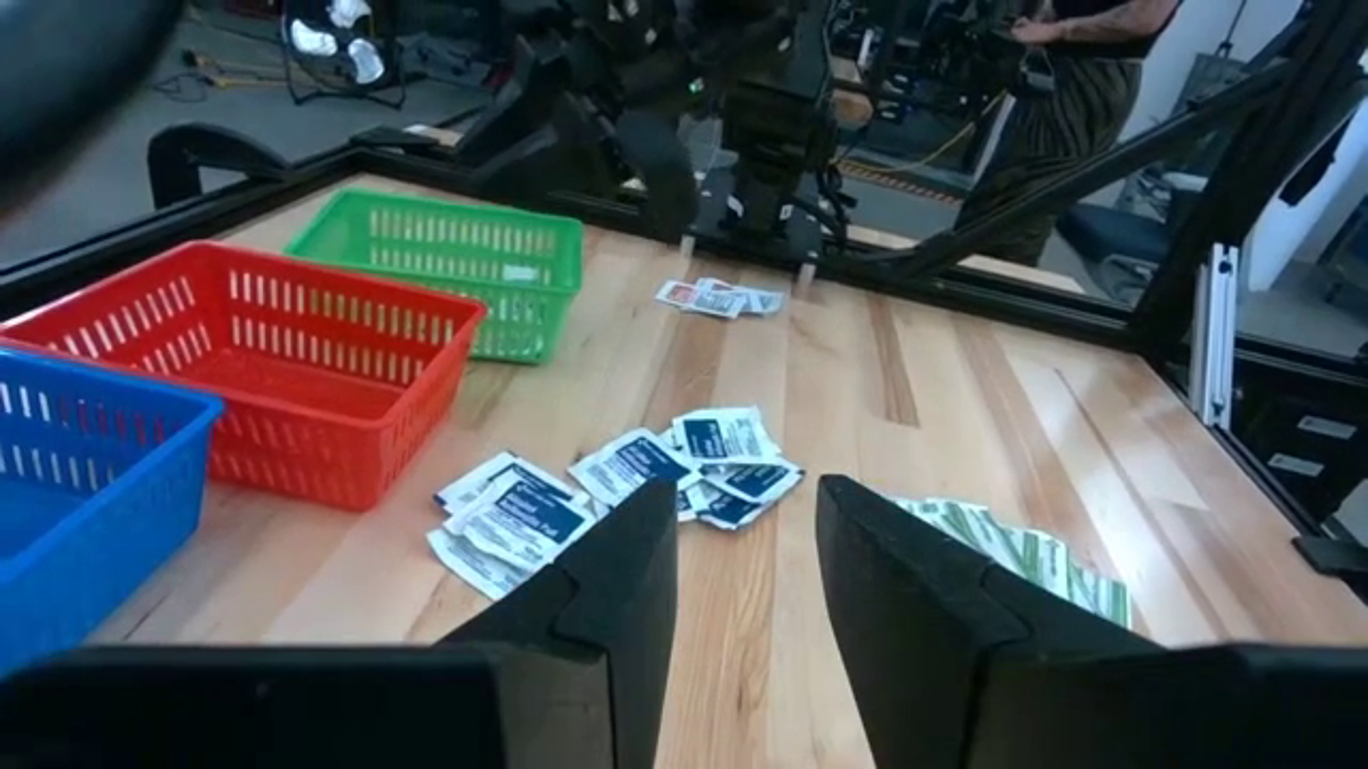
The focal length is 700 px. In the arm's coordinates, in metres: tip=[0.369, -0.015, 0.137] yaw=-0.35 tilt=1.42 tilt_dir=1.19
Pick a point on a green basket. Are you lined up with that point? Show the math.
Green basket: at (492, 255)
Going straight down, the gripper lands: below the image
Offset right in the image: about -0.130 m
Offset up in the image: about 0.369 m
Image right, in the arm's axes = (cos(yaw), sin(yaw)) = (cos(-0.35), sin(-0.35)) = (0.939, -0.343)
Image up, in the arm's axes = (-sin(yaw), cos(yaw)) = (0.343, 0.939)
Move = offset right * image right + offset up * image up = -0.130 * (0.939, -0.343) + 0.369 * (0.343, 0.939) = (0.004, 0.391) m
New position = tip + move = (0.369, -0.015) + (0.004, 0.391) = (0.373, 0.376) m
Distance to move = sqrt(0.004^2 + 0.391^2) = 0.391 m
Lined up (within 0.02 m)? 0.391 >= 0.02, so no
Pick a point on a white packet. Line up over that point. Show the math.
White packet: at (633, 460)
Going straight down, the gripper lands: below the image
Offset right in the image: about -0.019 m
Offset up in the image: about 0.200 m
Image right, in the arm's axes = (cos(yaw), sin(yaw)) = (cos(-0.35), sin(-0.35)) = (0.939, -0.343)
Image up, in the arm's axes = (-sin(yaw), cos(yaw)) = (0.343, 0.939)
Move = offset right * image right + offset up * image up = -0.019 * (0.939, -0.343) + 0.200 * (0.343, 0.939) = (0.051, 0.194) m
New position = tip + move = (0.369, -0.015) + (0.051, 0.194) = (0.420, 0.179) m
Distance to move = sqrt(0.051^2 + 0.194^2) = 0.201 m
Lined up to begin with (within 0.02 m)? 0.201 >= 0.02, so no
